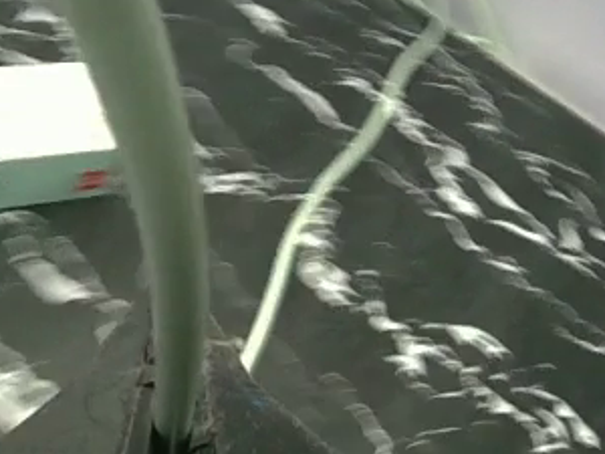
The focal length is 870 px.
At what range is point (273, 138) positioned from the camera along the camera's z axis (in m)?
0.478

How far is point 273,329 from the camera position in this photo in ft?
1.284

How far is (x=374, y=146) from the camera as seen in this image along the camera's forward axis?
1.648 feet

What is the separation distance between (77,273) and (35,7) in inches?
7.44

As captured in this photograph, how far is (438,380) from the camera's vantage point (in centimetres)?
40.6

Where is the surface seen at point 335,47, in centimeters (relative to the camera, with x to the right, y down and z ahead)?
(1.9, -11.3, 55.5)

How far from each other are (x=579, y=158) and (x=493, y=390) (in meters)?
0.207

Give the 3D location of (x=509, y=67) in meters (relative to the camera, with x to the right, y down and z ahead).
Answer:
(0.136, -0.107, 0.607)

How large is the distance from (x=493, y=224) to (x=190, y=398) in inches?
16.10

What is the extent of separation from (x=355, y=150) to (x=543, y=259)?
116 millimetres

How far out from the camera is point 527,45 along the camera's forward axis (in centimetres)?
63.6

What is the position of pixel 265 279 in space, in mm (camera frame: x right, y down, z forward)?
(-18, 24, 409)

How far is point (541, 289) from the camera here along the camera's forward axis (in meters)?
0.471

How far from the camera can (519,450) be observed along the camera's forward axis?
396 millimetres

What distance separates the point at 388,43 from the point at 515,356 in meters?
0.235

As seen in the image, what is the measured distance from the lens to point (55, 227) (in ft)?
1.264

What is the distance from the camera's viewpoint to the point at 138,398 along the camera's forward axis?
0.324 feet
